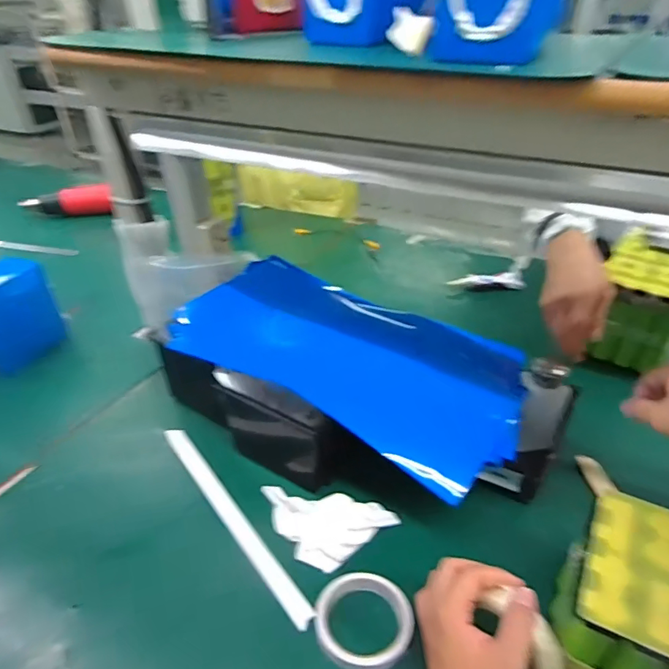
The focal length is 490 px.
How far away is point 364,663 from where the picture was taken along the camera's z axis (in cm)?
41.3

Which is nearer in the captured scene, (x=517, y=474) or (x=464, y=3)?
(x=464, y=3)

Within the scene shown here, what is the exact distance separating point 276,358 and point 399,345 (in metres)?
0.16

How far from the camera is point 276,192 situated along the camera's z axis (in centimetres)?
143.4

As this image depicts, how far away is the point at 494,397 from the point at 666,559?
26.9cm

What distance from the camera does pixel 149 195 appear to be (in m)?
0.78

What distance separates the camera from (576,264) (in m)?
0.65

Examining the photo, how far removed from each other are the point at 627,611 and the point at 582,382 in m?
0.52

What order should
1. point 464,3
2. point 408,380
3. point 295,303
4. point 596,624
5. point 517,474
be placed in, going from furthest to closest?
point 295,303 > point 408,380 > point 517,474 > point 464,3 > point 596,624

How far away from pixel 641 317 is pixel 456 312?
31.9 centimetres

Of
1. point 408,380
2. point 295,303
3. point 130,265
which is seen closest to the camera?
point 408,380

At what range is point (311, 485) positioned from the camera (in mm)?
621

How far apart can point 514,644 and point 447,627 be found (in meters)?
0.05

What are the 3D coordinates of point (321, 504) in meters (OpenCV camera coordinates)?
(-0.015, 0.203, 0.557)

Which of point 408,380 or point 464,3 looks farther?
point 408,380

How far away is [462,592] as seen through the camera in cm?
39.2

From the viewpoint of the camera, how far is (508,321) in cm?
95.3

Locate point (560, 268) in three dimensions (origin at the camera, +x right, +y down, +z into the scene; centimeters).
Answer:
(29.4, -8.1, 66.2)

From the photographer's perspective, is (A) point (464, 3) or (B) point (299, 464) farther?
(B) point (299, 464)

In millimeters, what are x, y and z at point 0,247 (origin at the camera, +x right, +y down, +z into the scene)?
(-813, -201, 1221)

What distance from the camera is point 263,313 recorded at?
69.2 cm

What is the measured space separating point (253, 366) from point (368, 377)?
0.15 metres

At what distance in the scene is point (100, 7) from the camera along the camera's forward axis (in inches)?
25.78
